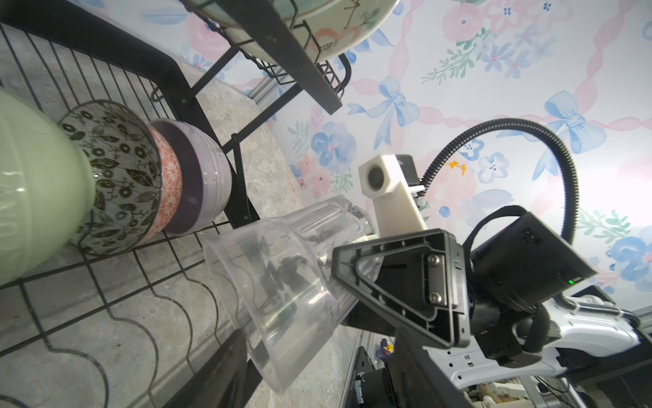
Query: If we cropped this photo down to only its left half, would the part of the pale green bowl at pixel (51, 214) still be in it?
Result: yes
Query: If every pixel's y were replaced by height minus y, which side would the pink-patterned bowl at pixel (173, 186) land on, right or left?
Result: left
